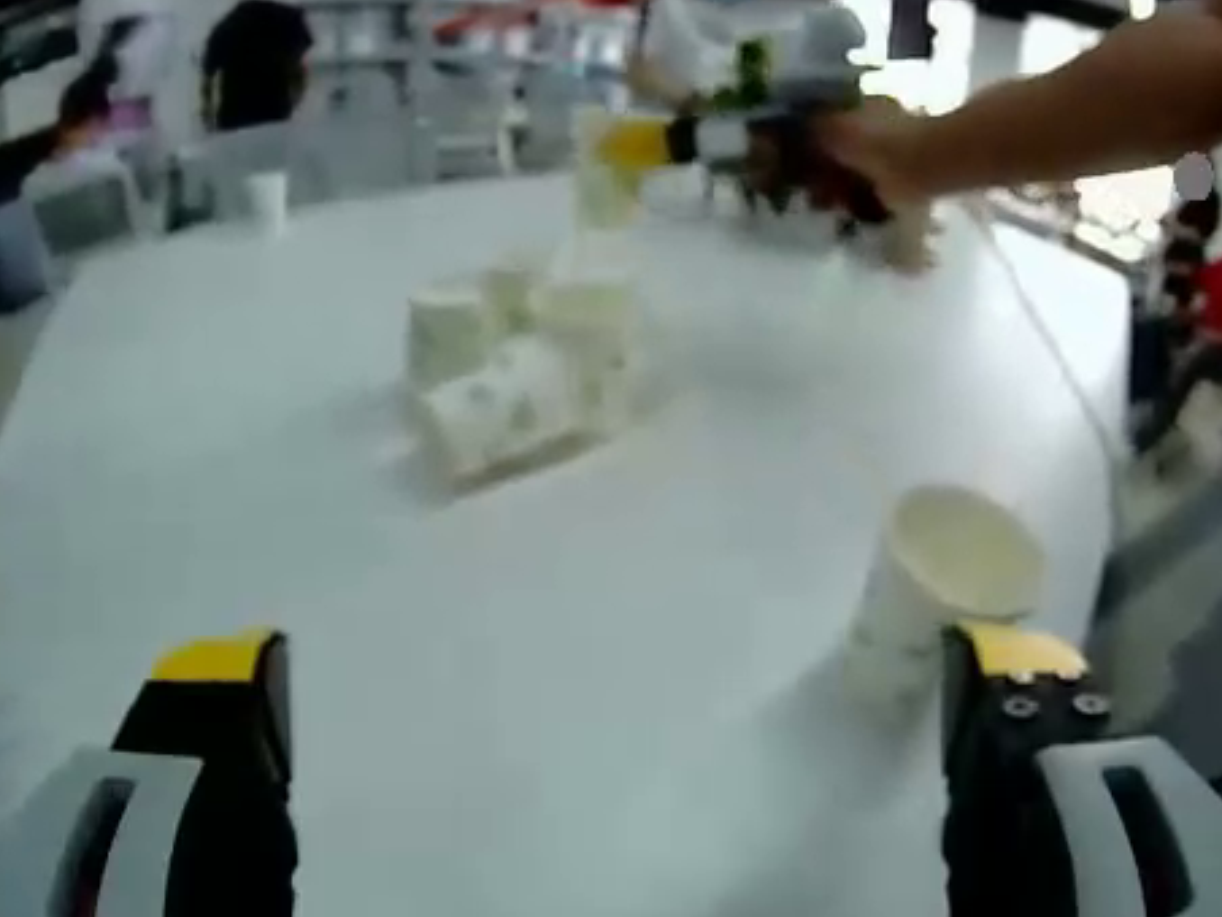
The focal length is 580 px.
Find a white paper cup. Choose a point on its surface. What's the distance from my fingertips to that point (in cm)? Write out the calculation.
Where the fingertips would meet: pixel (588, 613), depth: about 12.4 cm
White paper cup: pixel (506, 409), depth: about 31.4 cm
Forward = object depth - fingertip depth = 31.4 - 12.4 = 19.0 cm
Right of the fingertips: about -4.8 cm
Down from the fingertips: about -4.0 cm
Straight-line distance = sqrt(forward^2 + right^2 + down^2) = sqrt(19.0^2 + (-4.8)^2 + (-4.0)^2) = 20.0 cm
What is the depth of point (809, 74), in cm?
31.7
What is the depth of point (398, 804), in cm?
16.2
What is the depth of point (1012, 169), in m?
0.291
